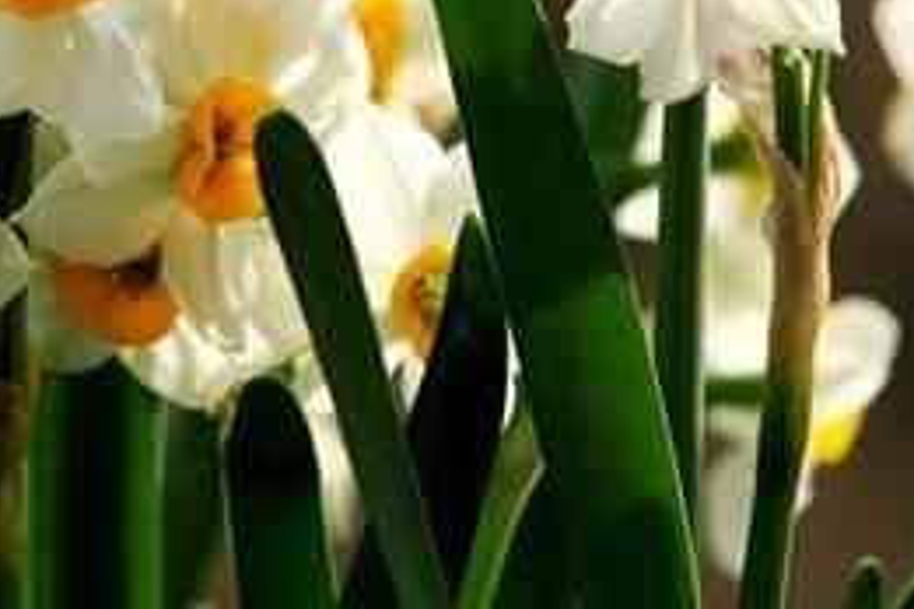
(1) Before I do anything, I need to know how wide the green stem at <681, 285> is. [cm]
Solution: 0.4 cm
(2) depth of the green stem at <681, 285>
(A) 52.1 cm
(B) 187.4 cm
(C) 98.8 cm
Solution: (A) 52.1 cm
